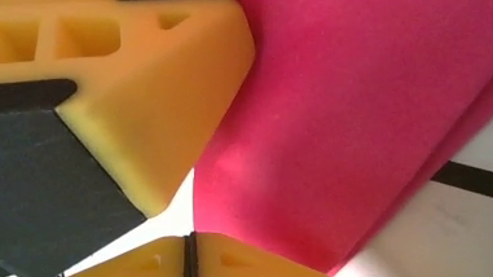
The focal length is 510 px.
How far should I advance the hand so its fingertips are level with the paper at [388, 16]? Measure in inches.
0.2 inches
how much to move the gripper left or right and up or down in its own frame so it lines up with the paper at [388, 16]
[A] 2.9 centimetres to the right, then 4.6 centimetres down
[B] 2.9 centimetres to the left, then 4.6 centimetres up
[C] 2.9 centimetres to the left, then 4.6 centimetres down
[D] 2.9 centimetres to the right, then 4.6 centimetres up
[D]
